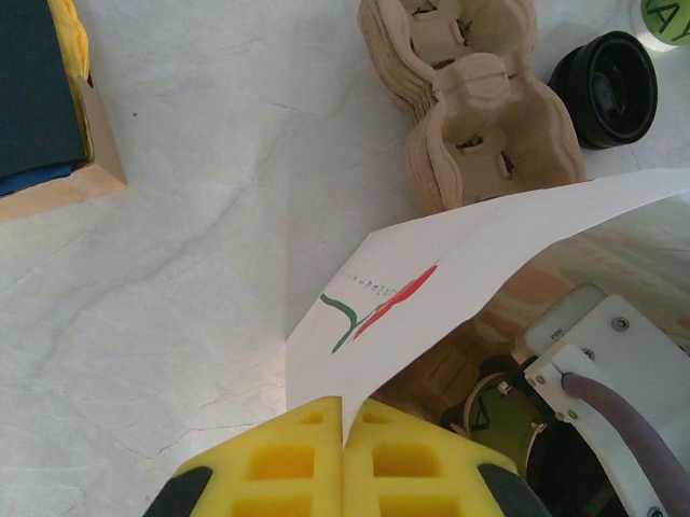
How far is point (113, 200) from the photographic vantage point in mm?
314

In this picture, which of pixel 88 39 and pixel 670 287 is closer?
pixel 670 287

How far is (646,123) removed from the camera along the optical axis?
0.35 m

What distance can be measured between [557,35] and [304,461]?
0.45 m

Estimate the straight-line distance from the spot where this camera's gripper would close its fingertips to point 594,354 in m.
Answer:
0.11

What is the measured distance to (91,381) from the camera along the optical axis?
0.30 meters

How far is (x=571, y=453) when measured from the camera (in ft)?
0.65

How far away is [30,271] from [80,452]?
0.13 meters

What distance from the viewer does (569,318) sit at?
0.547 feet

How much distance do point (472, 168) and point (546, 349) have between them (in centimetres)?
18.2

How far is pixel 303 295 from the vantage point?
0.33 meters

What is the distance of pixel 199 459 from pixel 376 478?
0.03 meters

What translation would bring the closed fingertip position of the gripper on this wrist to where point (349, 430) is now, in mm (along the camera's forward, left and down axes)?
(-21, -1, -6)

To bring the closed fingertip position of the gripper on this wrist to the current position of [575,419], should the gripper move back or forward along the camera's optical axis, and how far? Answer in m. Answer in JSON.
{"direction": "forward", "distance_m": 0.059}

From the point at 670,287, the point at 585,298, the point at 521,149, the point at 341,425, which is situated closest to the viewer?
the point at 341,425

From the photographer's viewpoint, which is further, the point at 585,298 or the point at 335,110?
the point at 335,110

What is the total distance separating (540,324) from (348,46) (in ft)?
0.94

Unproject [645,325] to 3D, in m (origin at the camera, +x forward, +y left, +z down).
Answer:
(0.160, -0.117, 0.025)

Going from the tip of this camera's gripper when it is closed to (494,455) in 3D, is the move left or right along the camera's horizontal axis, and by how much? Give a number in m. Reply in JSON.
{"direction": "right", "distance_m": 0.023}

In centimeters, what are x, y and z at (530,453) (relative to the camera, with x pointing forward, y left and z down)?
(21.9, -10.0, 10.2)

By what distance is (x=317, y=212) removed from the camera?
33.9cm

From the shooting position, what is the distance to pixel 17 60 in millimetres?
272

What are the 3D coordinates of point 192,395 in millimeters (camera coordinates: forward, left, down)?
(312, 109, 101)

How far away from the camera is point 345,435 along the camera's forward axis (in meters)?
0.07

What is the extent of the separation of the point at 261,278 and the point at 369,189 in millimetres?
113

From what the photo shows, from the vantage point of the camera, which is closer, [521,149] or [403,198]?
[521,149]

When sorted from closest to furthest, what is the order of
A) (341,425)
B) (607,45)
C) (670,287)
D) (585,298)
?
1. (341,425)
2. (670,287)
3. (585,298)
4. (607,45)
